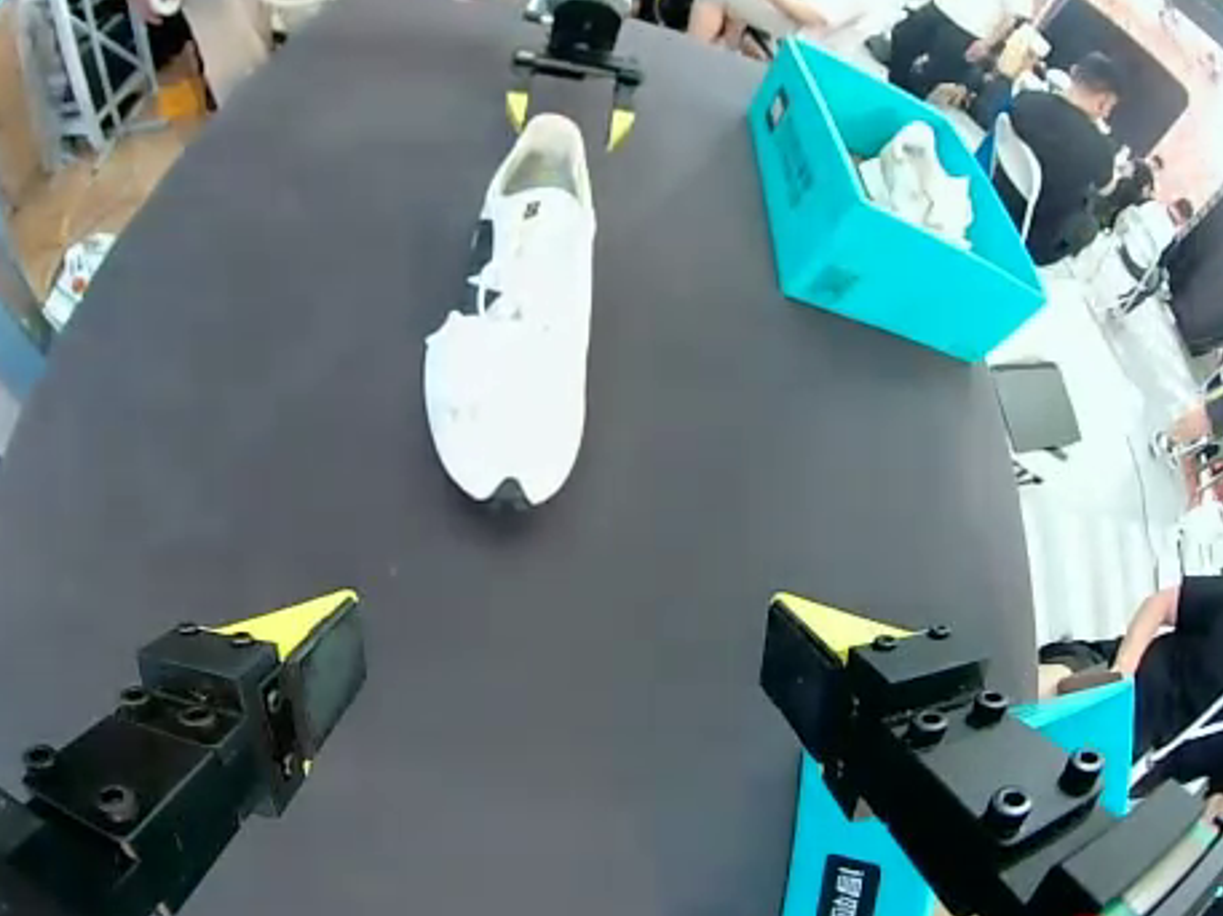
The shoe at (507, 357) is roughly 0.09 m across.
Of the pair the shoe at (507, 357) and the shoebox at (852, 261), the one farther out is the shoebox.
